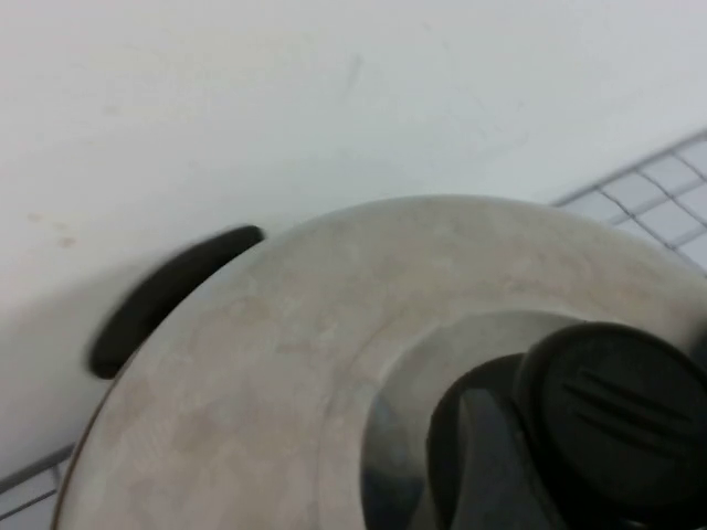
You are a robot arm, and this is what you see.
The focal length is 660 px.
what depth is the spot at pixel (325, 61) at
31.1 cm.
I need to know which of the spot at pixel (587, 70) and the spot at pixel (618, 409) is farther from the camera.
The spot at pixel (587, 70).
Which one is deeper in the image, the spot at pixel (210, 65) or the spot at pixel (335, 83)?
The spot at pixel (335, 83).
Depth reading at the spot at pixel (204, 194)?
32.6 cm.
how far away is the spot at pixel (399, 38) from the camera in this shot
32.6 cm.
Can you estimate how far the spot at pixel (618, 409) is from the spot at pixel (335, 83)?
25.6 cm.
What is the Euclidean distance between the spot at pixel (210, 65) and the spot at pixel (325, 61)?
5.9 cm.
